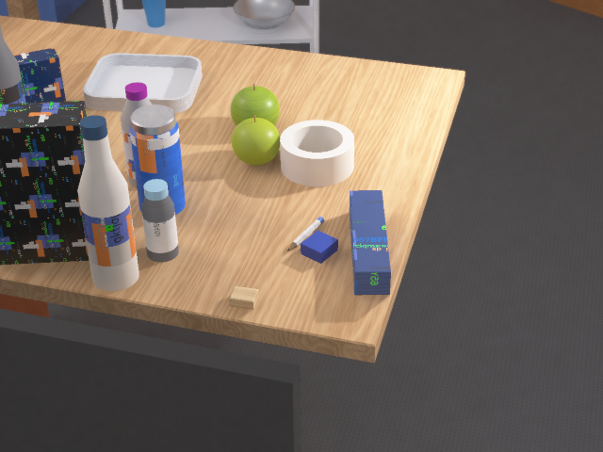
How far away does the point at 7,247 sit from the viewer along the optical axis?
135.0 cm

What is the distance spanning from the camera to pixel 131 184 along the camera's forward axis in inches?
59.55

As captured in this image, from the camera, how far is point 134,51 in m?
1.864

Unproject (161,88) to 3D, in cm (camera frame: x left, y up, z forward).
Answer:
(23.4, 23.0, 174.3)

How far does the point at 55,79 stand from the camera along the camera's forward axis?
165.9 centimetres

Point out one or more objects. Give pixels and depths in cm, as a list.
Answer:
- block (319,247): 136.2 cm
- jar (157,152): 137.6 cm

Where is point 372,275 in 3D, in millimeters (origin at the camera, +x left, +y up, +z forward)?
(-88, -61, 1291)

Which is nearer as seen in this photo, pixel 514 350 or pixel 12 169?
pixel 12 169

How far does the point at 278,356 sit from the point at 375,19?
1.801 meters

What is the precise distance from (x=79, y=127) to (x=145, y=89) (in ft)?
0.664

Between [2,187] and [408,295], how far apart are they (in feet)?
4.592

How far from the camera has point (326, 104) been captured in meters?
1.701

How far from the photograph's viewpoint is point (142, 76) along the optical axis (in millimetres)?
1779

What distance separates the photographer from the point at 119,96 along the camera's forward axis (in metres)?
1.724

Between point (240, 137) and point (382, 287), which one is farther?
point (240, 137)

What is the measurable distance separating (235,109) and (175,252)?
314mm

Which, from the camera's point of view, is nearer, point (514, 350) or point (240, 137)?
point (240, 137)

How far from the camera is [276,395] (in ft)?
2.557
